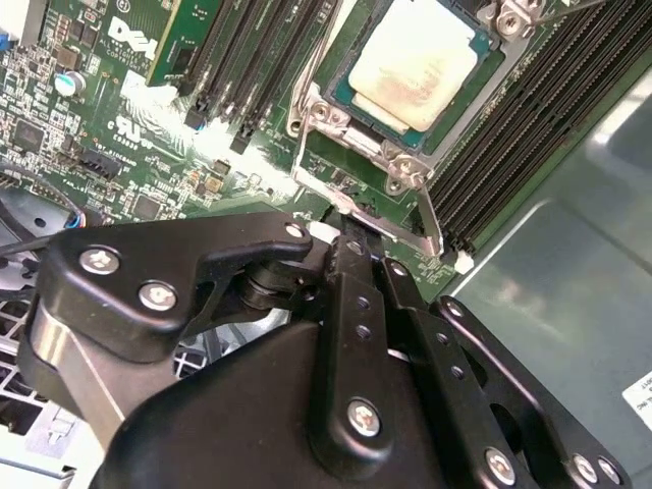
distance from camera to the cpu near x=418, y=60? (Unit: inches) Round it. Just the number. 6
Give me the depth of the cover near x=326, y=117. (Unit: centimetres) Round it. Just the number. 18
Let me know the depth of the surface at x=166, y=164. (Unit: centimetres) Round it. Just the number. 19
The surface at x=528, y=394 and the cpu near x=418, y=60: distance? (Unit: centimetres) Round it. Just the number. 13
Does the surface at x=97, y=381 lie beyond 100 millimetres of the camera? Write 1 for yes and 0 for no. 0
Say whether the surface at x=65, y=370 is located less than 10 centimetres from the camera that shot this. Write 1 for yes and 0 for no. 1
